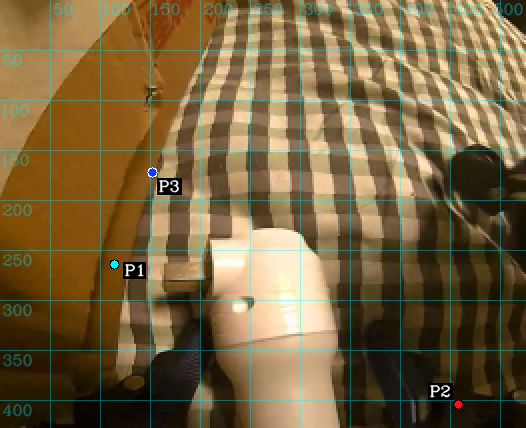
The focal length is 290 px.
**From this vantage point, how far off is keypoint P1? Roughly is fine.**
4 in

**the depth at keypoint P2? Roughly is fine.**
2 in

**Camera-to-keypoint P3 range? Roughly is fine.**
5 in

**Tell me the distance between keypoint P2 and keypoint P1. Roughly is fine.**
5 in

